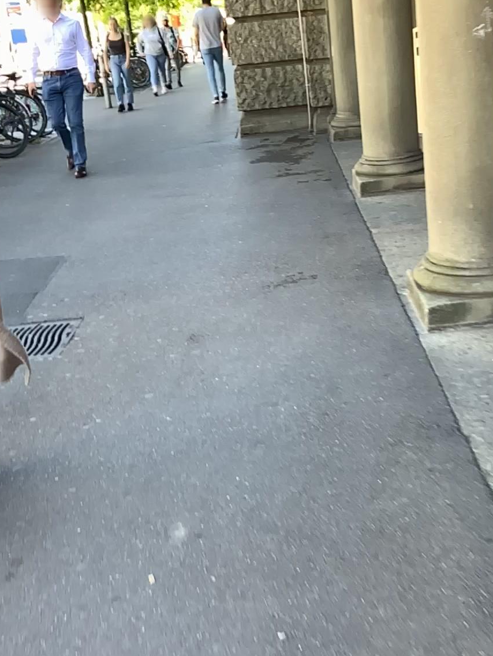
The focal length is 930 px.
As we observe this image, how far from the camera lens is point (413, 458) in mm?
2797

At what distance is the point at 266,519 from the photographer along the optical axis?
259 centimetres

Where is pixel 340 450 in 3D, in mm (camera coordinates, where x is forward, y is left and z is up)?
(2928, -297, -385)

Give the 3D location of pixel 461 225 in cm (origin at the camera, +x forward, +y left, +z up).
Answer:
(378, -89, 43)

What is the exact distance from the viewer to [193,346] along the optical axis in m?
4.07

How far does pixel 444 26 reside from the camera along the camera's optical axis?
350 cm

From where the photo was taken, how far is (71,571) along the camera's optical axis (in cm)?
248

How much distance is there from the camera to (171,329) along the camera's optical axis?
14.2ft

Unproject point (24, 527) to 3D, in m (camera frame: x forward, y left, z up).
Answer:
(2.74, 0.64, -0.57)

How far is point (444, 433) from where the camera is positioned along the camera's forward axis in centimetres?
292

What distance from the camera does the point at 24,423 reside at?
3.51 metres

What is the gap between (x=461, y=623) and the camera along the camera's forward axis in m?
2.05

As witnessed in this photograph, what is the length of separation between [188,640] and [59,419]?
1.53m
